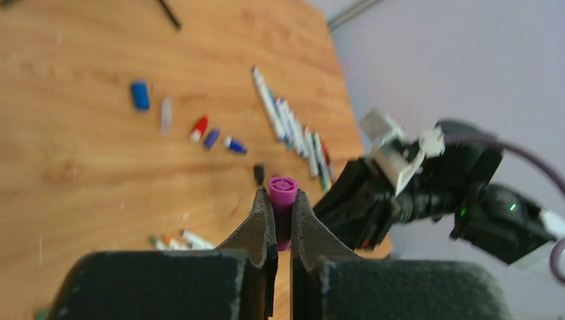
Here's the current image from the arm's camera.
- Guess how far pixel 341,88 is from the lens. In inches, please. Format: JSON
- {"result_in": 31.6}
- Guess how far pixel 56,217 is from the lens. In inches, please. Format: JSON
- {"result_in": 9.5}
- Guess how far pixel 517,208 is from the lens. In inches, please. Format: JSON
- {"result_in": 12.3}
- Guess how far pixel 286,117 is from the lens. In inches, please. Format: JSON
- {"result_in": 21.1}
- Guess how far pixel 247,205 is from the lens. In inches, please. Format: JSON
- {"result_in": 16.3}
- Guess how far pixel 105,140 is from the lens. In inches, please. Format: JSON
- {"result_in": 11.4}
